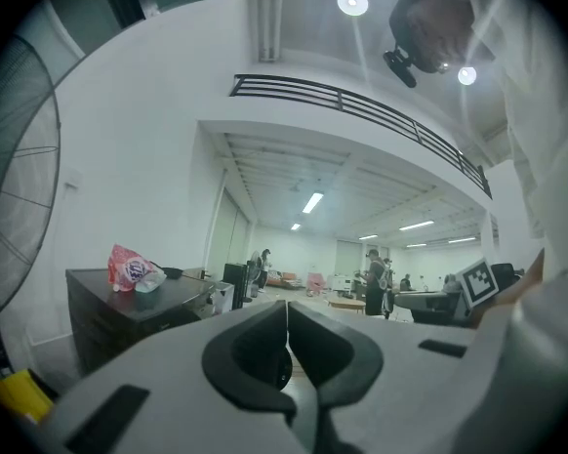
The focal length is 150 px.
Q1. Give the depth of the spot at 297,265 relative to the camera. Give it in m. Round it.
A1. about 5.8 metres

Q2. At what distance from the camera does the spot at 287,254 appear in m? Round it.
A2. about 5.8 metres

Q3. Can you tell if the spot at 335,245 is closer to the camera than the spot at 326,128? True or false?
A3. false

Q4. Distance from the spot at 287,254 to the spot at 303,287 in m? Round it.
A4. about 1.5 metres

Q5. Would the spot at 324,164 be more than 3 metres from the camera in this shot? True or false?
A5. false

